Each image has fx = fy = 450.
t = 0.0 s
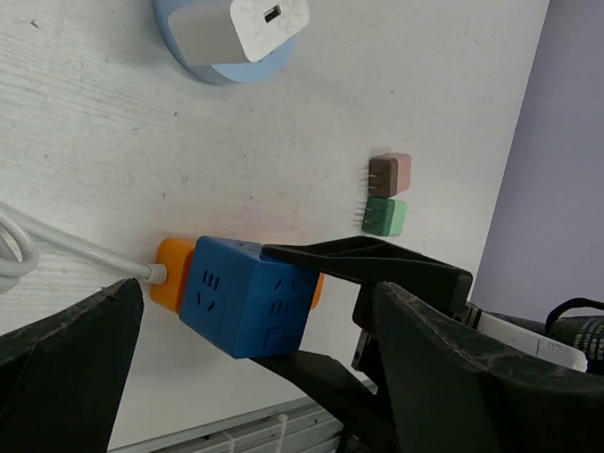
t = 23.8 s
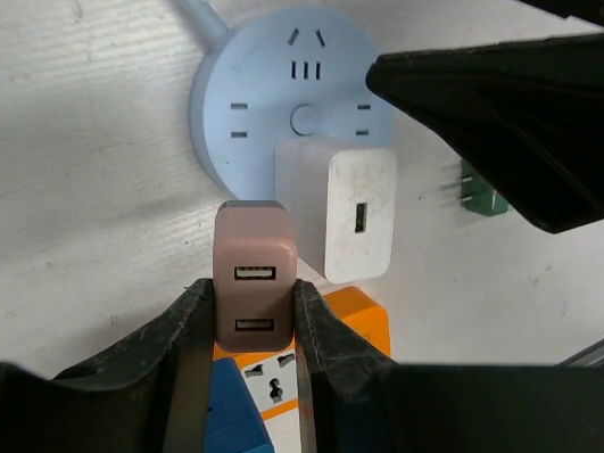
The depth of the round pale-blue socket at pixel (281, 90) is 21.1 centimeters.
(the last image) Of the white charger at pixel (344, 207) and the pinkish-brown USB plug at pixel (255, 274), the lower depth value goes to the pinkish-brown USB plug.
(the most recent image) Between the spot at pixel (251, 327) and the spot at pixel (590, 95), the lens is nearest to the spot at pixel (590, 95).
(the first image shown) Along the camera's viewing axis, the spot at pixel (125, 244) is 28.8 centimeters out.
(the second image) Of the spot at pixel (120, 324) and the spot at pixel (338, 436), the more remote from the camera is the spot at pixel (120, 324).
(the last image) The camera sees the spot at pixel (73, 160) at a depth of 20.6 centimeters.
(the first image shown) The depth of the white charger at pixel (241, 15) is 21.9 centimeters.
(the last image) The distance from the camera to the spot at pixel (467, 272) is 33.5 centimeters.
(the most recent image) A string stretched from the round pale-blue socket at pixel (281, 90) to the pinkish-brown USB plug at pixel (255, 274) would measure 10.8 centimeters.
